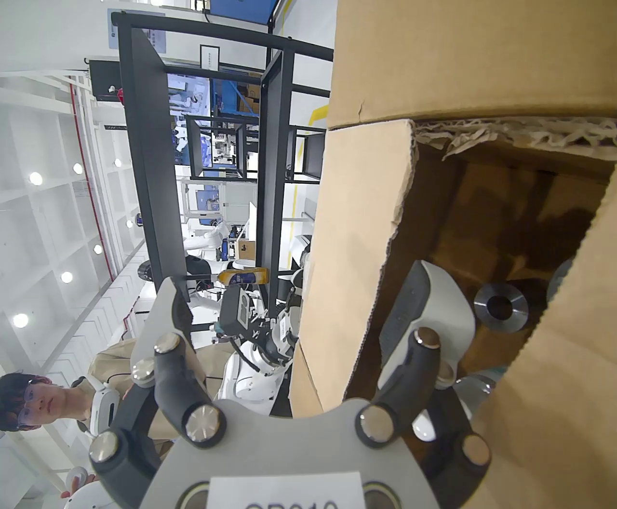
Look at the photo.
distance camera the metal cylinder near (x=501, y=306)
Tell me briefly.
=> Depth: 15.8 cm.
Could you check which is nearer to the camera, the point at (x=492, y=62) or the point at (x=114, y=52)? Tell me briefly.
=> Going with the point at (x=492, y=62).
How far into the scene is the point at (x=465, y=28), counting from the camera? Tell me briefly.
=> About 6.7 cm.
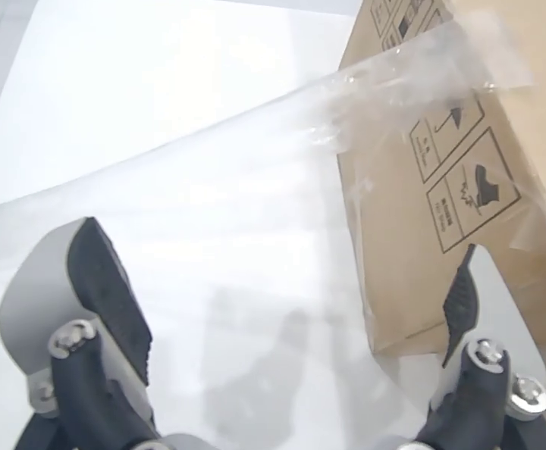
distance camera the point at (x=360, y=210)
Tell me briefly.
=> Depth: 27.1 cm.
Could you check which is nearer to the camera, the point at (x=481, y=129) or the point at (x=45, y=132)? Tell me briefly.
=> Going with the point at (x=481, y=129).
How far into the scene is the point at (x=482, y=366), counting from the camera? Tell me briefly.
=> About 7.7 cm.
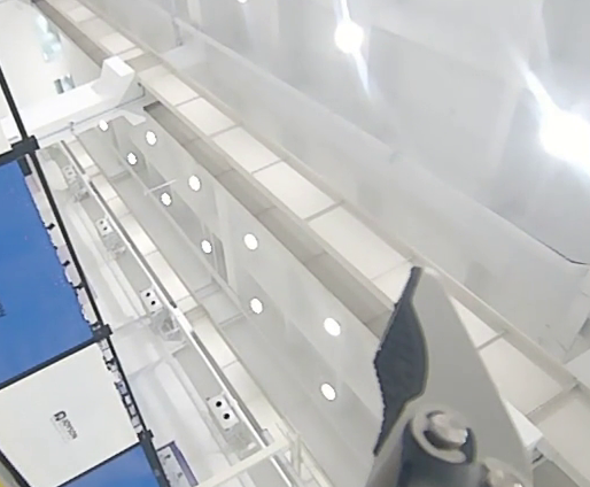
distance camera the point at (x=184, y=308)
Tell me briefly.
=> Depth: 744.4 cm.
Could you check which is nearer to the camera, the point at (x=551, y=426) or the point at (x=355, y=244)? Tell me briefly.
=> Going with the point at (x=551, y=426).
How far into the scene is the point at (x=372, y=275), counting from the camera? Tell me briefly.
=> About 631.9 cm.
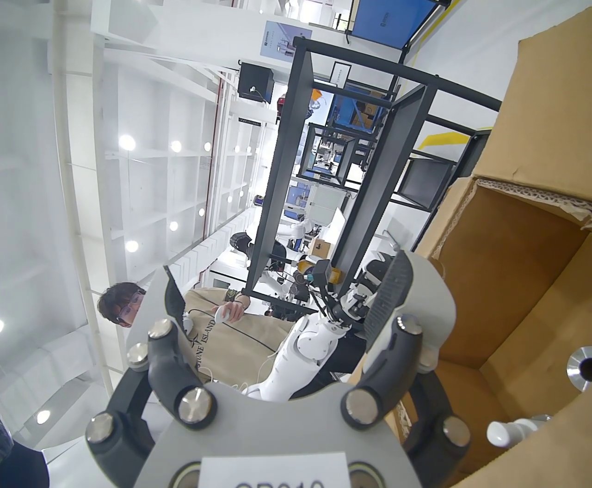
distance camera the white-capped bottle near (x=504, y=432)
Tell me briefly.
=> Depth: 12.7 cm.
Could you check which is nearer to the camera, the point at (x=127, y=387) or the point at (x=97, y=245)? Tell me briefly.
=> Going with the point at (x=127, y=387).
How far into the scene is the point at (x=423, y=314), counting from the camera? Tell me briefly.
=> About 7.3 cm.
